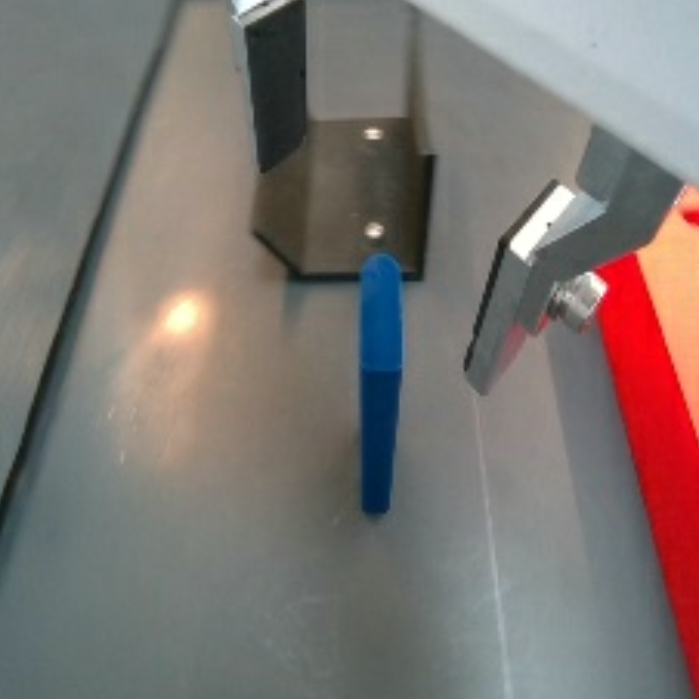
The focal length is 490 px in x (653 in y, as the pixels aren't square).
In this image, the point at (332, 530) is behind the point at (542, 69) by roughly 6.8 inches.
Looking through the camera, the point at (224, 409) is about 10.8 inches away.
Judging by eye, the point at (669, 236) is 10.0 inches from the camera.
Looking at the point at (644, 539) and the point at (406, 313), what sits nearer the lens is the point at (644, 539).
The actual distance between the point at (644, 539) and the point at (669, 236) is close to 4.6 inches.
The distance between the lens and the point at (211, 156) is 14.6 inches.
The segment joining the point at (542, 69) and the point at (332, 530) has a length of 8.0 inches.
